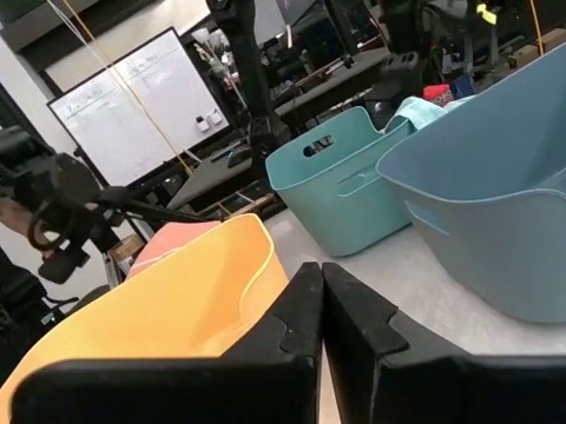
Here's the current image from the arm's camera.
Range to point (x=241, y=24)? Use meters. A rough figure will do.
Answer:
roughly 0.61 m
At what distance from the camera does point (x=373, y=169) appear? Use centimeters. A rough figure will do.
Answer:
roughly 42 cm
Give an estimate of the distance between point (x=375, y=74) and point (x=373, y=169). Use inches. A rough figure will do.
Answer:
roughly 26 in
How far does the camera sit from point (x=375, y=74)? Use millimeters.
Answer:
roughly 989 mm
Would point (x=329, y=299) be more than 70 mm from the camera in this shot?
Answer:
yes
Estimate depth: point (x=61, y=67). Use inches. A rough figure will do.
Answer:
roughly 129 in
